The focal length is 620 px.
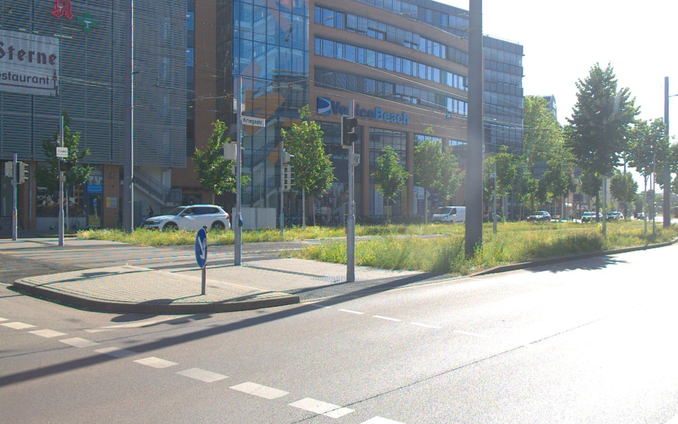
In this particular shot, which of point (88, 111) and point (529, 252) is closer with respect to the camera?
point (529, 252)

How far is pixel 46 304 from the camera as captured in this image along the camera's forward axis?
9.65m

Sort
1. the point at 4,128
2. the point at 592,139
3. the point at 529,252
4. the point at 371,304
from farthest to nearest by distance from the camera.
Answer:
1. the point at 4,128
2. the point at 592,139
3. the point at 529,252
4. the point at 371,304

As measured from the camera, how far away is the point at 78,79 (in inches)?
1808

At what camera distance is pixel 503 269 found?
14.7 m

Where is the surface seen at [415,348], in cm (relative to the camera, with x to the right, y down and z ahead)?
(84, 142, 682)

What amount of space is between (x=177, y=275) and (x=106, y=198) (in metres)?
38.4

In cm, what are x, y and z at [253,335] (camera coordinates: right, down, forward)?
(-101, 139, 743)

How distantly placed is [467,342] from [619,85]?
20.0 metres

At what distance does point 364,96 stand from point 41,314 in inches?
2460

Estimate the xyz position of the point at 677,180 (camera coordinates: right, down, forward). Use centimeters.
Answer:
(2332, -208, 4242)

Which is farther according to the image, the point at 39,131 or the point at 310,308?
the point at 39,131

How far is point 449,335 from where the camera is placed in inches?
298

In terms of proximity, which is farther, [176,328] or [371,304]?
[371,304]

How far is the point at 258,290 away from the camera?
1030 cm

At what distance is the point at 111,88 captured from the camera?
47.2 m

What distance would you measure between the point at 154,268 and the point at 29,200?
1376 inches

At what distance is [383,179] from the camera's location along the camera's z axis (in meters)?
58.4

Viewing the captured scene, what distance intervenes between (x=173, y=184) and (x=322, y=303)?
48636 millimetres

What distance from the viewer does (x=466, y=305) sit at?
32.5 ft

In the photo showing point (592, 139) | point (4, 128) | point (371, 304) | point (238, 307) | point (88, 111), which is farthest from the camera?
point (88, 111)

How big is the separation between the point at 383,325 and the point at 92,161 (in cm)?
4298

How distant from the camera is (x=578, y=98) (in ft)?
76.9
